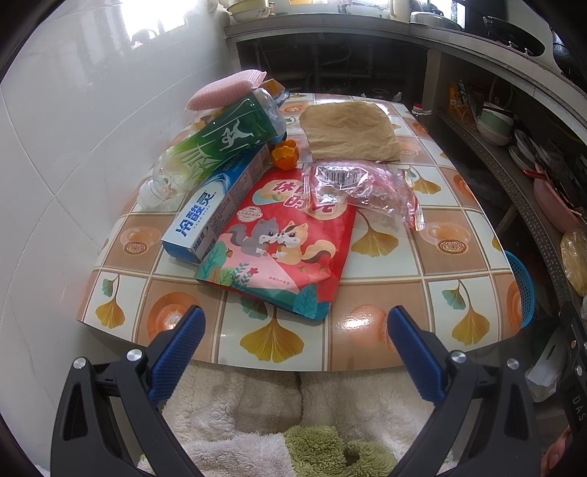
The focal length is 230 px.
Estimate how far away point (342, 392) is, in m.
0.17
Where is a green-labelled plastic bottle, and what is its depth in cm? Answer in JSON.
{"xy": [216, 147], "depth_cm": 24.9}
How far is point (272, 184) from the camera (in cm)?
27.5
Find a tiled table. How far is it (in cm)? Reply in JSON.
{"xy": [396, 297], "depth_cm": 18.7}
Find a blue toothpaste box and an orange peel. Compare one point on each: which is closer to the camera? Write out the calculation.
Blue toothpaste box: pixel (216, 212), depth ≈ 23.8 cm
Orange peel: pixel (283, 155), depth ≈ 29.8 cm
Comparison: 23.8 < 29.8
Closer: blue toothpaste box
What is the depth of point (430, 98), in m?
0.78
